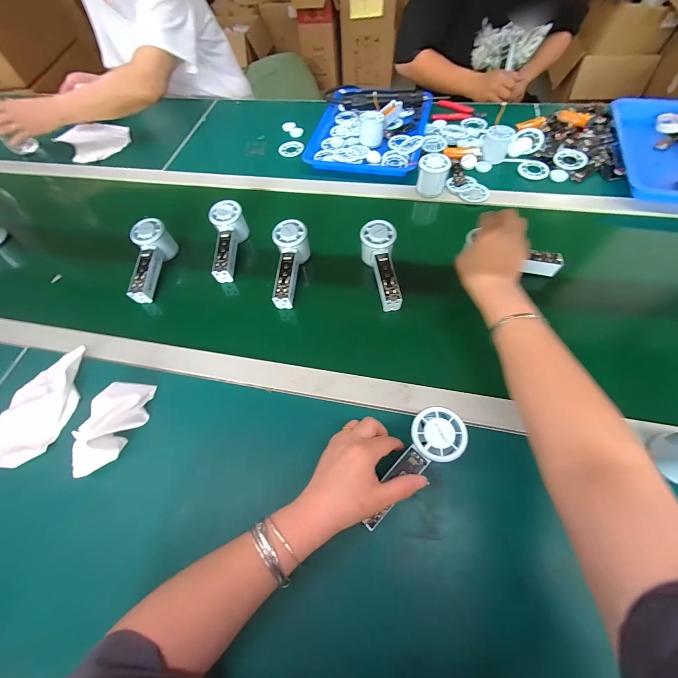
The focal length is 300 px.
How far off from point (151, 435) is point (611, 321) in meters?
1.301

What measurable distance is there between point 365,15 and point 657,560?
2904 millimetres

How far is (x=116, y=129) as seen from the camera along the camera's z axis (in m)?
0.814

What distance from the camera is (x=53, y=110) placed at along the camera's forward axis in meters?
0.696

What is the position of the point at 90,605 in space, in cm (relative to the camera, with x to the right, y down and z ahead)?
(-29.1, 31.2, 34.8)

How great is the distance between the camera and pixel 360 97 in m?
0.731

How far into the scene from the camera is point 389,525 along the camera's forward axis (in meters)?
0.336

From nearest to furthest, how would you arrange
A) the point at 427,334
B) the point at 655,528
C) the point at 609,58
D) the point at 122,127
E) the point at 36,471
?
the point at 655,528
the point at 36,471
the point at 427,334
the point at 122,127
the point at 609,58

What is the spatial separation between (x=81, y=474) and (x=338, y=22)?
287.9 centimetres

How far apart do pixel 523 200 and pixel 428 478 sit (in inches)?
21.78

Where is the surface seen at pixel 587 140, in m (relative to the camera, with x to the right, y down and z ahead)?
(0.525, -0.419, 0.630)

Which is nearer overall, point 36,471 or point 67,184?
point 36,471

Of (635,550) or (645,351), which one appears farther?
(645,351)

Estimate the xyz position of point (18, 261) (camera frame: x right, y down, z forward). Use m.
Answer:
(-0.743, -0.180, 0.690)

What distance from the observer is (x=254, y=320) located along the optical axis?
0.611 m

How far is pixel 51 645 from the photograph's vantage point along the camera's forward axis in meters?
0.329

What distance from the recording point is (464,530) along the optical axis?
330mm

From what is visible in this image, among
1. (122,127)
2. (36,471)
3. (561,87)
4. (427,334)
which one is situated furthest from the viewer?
(561,87)

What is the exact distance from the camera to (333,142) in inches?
28.08

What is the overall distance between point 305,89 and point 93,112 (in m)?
1.865

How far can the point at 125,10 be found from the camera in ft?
2.429

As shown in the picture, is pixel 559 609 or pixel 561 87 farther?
pixel 561 87

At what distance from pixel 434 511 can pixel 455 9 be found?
44.61 inches
